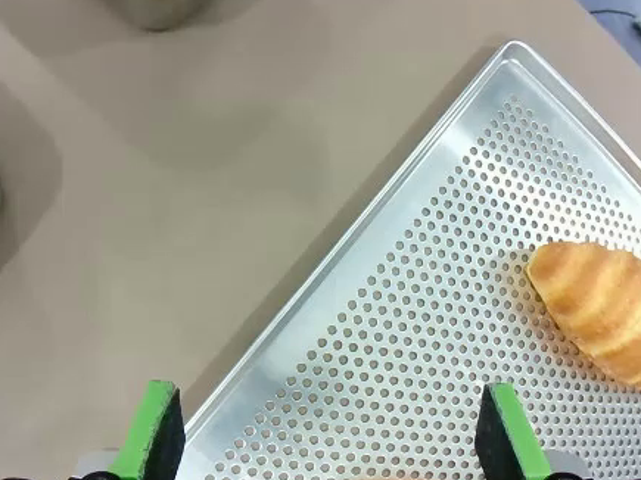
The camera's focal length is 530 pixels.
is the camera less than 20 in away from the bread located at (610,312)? Yes
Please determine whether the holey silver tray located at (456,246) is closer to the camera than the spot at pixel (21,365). No
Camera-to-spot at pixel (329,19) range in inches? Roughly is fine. 11
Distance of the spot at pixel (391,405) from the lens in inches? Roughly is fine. 10
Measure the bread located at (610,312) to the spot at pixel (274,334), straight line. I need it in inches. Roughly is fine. 7
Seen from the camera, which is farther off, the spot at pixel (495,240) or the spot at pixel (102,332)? spot at pixel (495,240)
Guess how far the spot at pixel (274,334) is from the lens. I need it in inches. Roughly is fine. 10
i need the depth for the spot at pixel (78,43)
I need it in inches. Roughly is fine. 10
